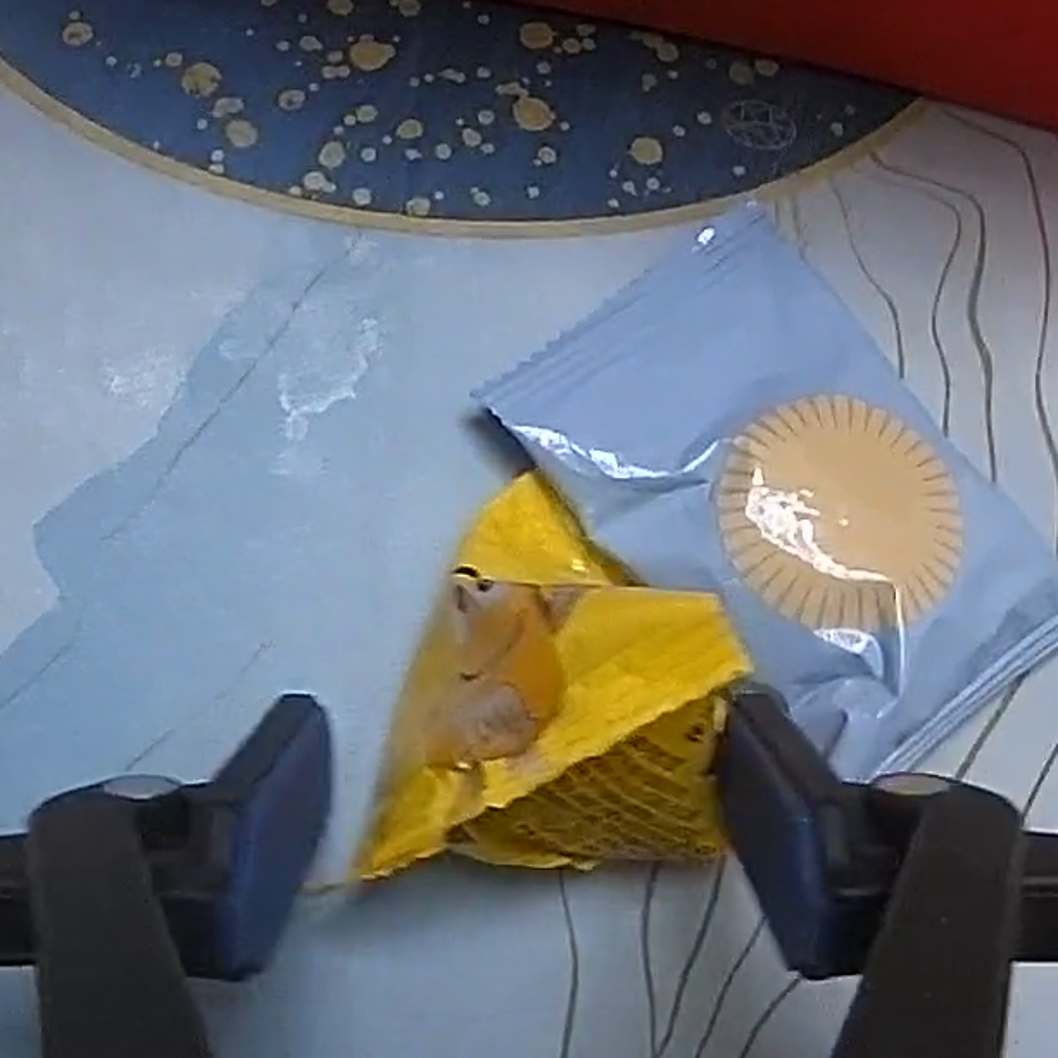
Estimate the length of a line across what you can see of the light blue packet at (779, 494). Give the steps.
Actual span ≈ 8.2 cm
Edge pixels: (612, 297), (969, 716)
Span in the image = √((969 − 612)² + (716 − 297)²) = 550 px
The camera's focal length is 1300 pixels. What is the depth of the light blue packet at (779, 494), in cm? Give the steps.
Distance = focal length × actual span / span in the image = 1300 × 8.2 / 550 = 19.4 cm
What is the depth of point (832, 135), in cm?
21.9
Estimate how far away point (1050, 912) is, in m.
0.090
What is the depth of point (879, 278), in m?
0.211
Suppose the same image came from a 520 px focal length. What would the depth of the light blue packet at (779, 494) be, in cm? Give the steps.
Distance = focal length × actual span / span in the image = 520 × 8.2 / 550 = 7.8 cm
